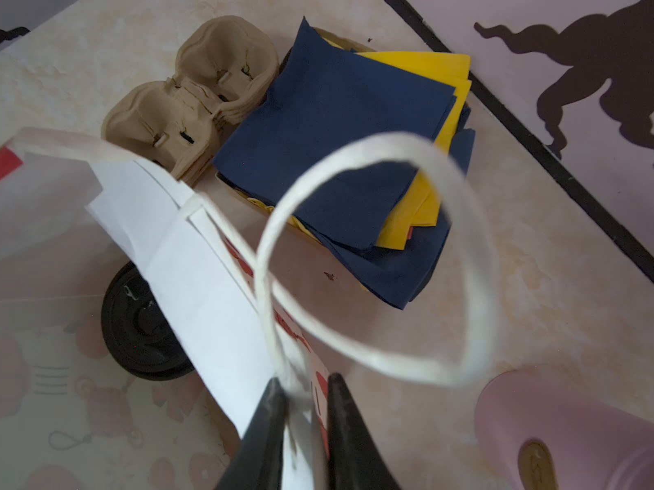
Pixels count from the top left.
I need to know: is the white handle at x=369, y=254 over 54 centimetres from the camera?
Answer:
no
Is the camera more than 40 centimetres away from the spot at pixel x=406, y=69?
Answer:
no
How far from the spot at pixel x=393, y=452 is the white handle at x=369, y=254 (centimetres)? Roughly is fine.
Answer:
20 centimetres
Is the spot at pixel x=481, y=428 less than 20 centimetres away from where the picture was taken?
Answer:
no
